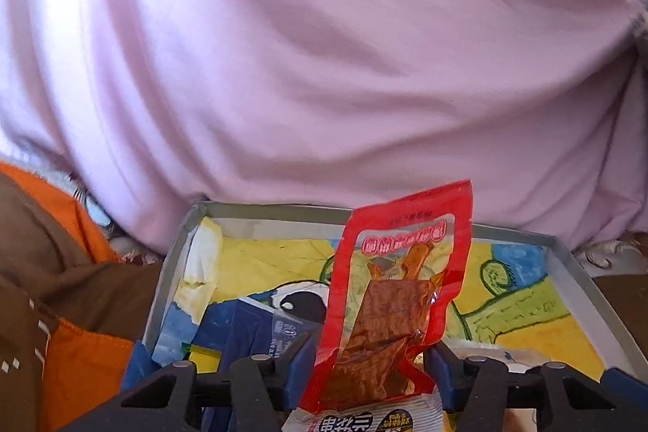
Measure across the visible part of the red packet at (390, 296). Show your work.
True size ≈ 4.8 cm
Edge pixels: (331, 283), (446, 309)
Size in the image = √((446 - 331)² + (309 - 283)²) = 118 px
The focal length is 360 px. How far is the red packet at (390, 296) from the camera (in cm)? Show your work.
Distance from the camera = focal length · true size / size in the image = 360 · 4.8 / 118 = 14.6 cm
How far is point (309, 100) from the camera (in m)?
0.249
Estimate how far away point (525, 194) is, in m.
0.335
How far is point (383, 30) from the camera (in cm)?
24.3
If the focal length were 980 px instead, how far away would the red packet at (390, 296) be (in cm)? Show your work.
Distance from the camera = focal length · true size / size in the image = 980 · 4.8 / 118 = 39.9 cm
